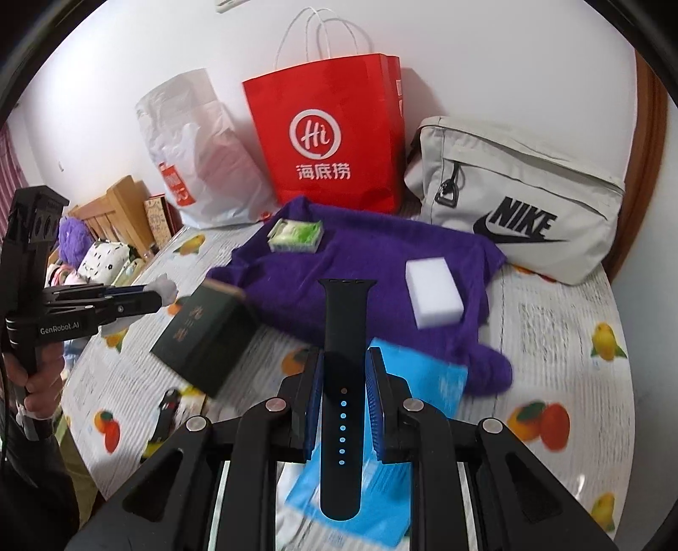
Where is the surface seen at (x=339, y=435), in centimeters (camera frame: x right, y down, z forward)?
(-0.2, 6.9, 10.8)

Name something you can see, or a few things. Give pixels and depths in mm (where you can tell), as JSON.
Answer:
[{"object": "blue packet", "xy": [382, 521]}, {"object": "dark green box", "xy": [204, 339], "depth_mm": 237}, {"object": "black watch strap", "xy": [345, 382], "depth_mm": 119}]

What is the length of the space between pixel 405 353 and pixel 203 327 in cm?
20.3

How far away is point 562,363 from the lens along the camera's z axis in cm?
21.8

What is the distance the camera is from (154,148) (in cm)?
33.5

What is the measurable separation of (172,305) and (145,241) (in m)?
0.702

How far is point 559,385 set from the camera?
20.2cm

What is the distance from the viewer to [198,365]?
8.92 inches

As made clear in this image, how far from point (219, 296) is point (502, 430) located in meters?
0.287

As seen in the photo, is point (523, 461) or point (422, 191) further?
point (422, 191)

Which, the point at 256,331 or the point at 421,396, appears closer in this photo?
the point at 421,396

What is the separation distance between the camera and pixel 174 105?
278 millimetres

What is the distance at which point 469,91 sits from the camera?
1.005 ft

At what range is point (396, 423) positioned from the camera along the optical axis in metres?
0.074

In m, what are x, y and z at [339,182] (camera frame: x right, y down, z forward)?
(-0.009, -0.172, 0.399)

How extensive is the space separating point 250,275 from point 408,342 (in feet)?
0.786

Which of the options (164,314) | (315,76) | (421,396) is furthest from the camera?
(164,314)

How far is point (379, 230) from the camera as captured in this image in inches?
15.37
